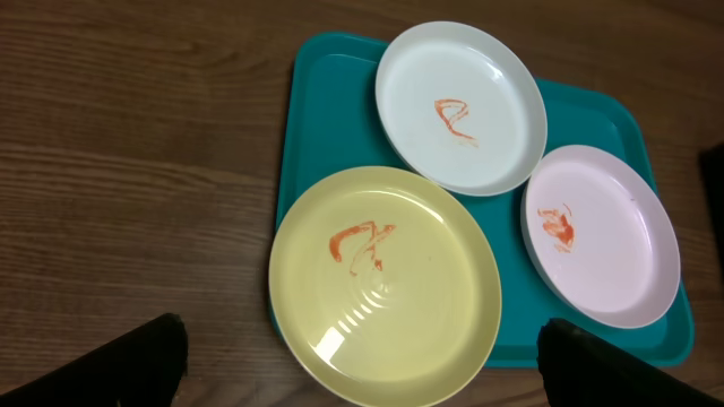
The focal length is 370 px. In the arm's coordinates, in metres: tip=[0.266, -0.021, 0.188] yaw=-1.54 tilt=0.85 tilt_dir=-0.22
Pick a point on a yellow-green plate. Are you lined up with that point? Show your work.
Yellow-green plate: at (386, 280)
Spot straight below the gripper: (292, 338)
Error right in the picture ≈ 0.072 m
Error up in the picture ≈ 0.045 m
Picture right, in the arm's axes = (cos(yaw), sin(yaw)) = (cos(-1.54), sin(-1.54)) = (0.031, -1.000)
Picture up, in the arm's axes = (-sin(yaw), cos(yaw)) = (1.000, 0.031)
Move = error right × picture right + error up × picture up = 0.072 × (0.031, -1.000) + 0.045 × (1.000, 0.031) = (0.047, -0.071) m
New position = tip + move = (0.266, -0.021) + (0.047, -0.071) = (0.313, -0.092) m
Length of the move = √(0.047² + (-0.071)²) = 0.085 m
Lined up (within 0.02 m)? 0.085 ≥ 0.02, so no
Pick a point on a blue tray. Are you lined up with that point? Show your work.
Blue tray: at (335, 141)
Spot straight below the gripper: (292, 338)
Error right in the picture ≈ 0.029 m
Error up in the picture ≈ 0.169 m
Picture right, in the arm's axes = (cos(yaw), sin(yaw)) = (cos(-1.54), sin(-1.54)) = (0.031, -1.000)
Picture up, in the arm's axes = (-sin(yaw), cos(yaw)) = (1.000, 0.031)
Move = error right × picture right + error up × picture up = 0.029 × (0.031, -1.000) + 0.169 × (1.000, 0.031) = (0.170, -0.024) m
New position = tip + move = (0.266, -0.021) + (0.170, -0.024) = (0.436, -0.045) m
Length of the move = √(0.170² + (-0.024)²) = 0.172 m
Lined up (within 0.02 m)? 0.172 ≥ 0.02, so no
